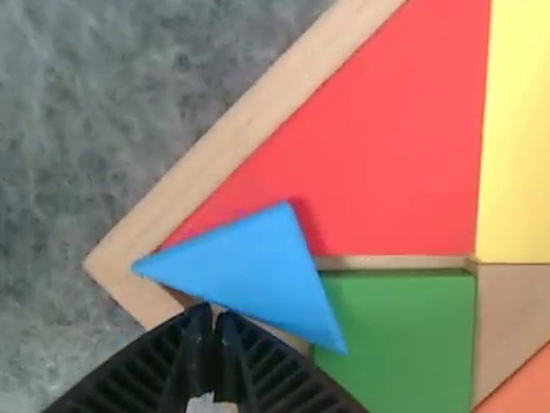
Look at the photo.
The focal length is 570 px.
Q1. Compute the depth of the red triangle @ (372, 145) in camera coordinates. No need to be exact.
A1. 5 in or so.

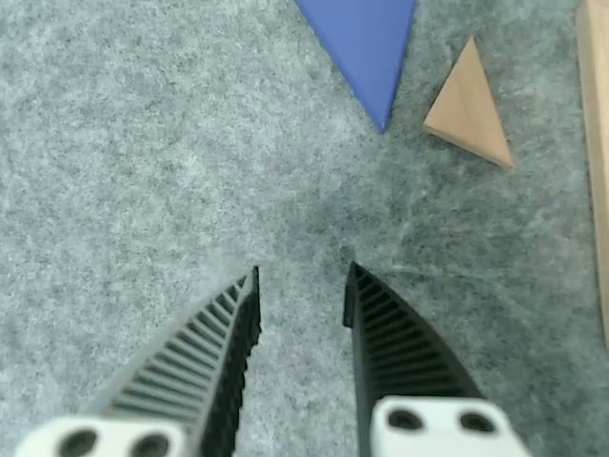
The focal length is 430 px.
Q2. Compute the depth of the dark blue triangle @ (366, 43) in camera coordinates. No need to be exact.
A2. 6 in or so.

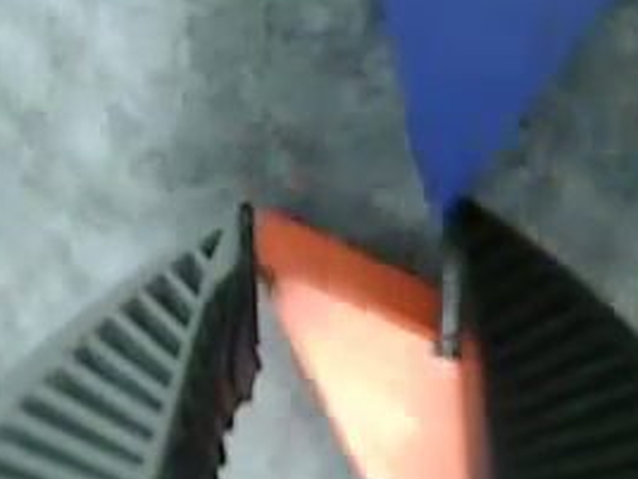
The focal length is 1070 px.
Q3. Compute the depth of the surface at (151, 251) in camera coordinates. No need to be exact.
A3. 5 in or so.

